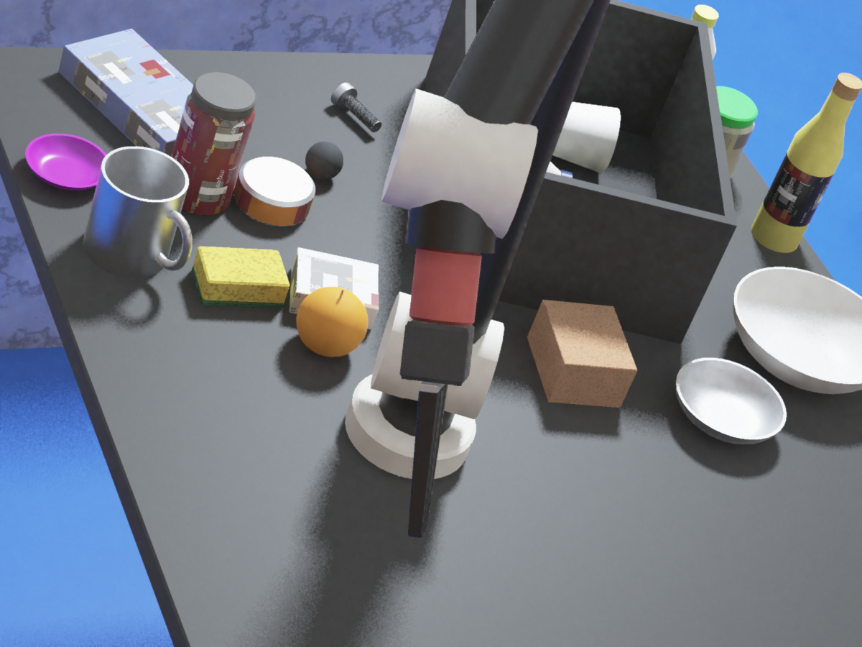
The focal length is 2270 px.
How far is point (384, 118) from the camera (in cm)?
267.0
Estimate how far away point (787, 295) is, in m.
2.586
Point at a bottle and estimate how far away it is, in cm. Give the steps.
Position in the image: (806, 171)
Edges: (787, 150), (833, 173)
Apparent size = sqrt((833 - 787)^2 + (173 - 150)^2) = 51 px
Real size ≈ 5.9 cm
Depth = focal length * real size / apparent size = 2270 * 5.9 / 51 = 262.6 cm
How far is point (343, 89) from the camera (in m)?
2.639
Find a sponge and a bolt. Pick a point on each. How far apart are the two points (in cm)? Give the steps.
Sponge: pixel (240, 277), depth ≈ 231.8 cm
Bolt: pixel (350, 102), depth ≈ 263.9 cm
Offset in the image plane ≈ 23.3 cm
Depth offset = 263.9 - 231.8 = 32.1 cm
Straight-line distance = sqrt(offset in the image plane^2 + depth offset^2) = sqrt(23.3^2 + 32.1^2) = 39.7 cm
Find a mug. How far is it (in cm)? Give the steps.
Position in the image: (137, 213)
Edges: (129, 276), (159, 151)
Apparent size = sqrt((159 - 129)^2 + (276 - 151)^2) = 129 px
Real size ≈ 13.2 cm
Depth = focal length * real size / apparent size = 2270 * 13.2 / 129 = 232.3 cm
